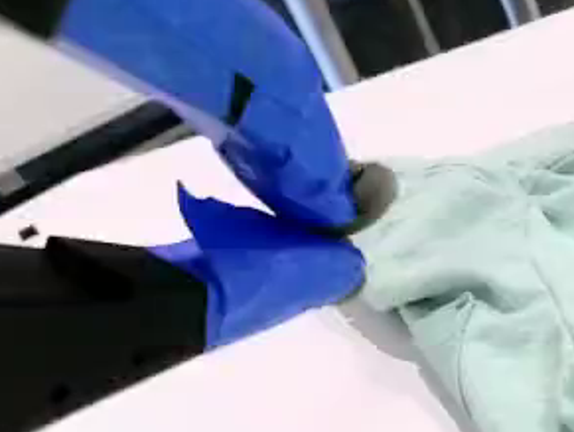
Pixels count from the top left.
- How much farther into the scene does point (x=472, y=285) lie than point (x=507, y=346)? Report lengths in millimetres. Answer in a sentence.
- The camera's distance to point (x=472, y=285) is greater than its distance to point (x=507, y=346) by 30 mm.
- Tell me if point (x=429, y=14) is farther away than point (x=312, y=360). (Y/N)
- Y
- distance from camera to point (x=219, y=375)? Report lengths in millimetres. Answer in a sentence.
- Along the camera's viewing axis, point (x=219, y=375) is 274 mm out.
